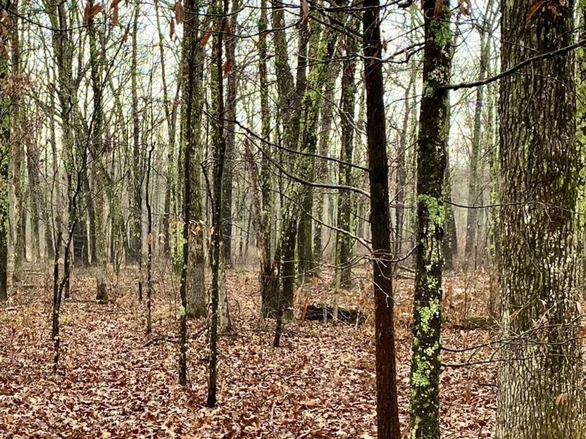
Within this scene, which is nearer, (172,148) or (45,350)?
(45,350)

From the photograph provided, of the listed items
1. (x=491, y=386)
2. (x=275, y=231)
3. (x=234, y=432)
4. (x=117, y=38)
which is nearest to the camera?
(x=234, y=432)

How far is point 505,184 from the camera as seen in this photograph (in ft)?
17.1

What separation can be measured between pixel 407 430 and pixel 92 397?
356 cm

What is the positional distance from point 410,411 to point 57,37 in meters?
11.7

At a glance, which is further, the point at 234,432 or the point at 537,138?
the point at 234,432

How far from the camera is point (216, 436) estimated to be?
674 centimetres

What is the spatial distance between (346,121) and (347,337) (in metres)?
7.17

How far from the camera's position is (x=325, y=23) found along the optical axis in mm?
3779

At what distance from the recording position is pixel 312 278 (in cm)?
516

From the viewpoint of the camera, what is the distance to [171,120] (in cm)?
1680

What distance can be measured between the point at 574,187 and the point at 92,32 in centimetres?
1177

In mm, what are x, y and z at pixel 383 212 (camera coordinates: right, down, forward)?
(560, -49, 4722)

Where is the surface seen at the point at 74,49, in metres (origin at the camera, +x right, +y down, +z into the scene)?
(-5.18, -4.09, 15.36)

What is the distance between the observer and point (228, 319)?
11.8m

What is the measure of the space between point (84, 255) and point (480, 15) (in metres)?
22.5

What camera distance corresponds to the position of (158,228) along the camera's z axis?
111 ft

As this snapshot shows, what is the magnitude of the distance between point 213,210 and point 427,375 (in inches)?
121

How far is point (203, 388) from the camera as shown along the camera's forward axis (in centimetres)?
842

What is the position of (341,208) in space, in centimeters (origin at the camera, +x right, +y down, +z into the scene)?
(103, -26, 1666)

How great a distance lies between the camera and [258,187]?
7580 millimetres

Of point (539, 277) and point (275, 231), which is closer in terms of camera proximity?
point (539, 277)

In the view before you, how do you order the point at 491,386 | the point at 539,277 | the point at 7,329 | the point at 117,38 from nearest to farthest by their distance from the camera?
the point at 539,277 → the point at 491,386 → the point at 7,329 → the point at 117,38
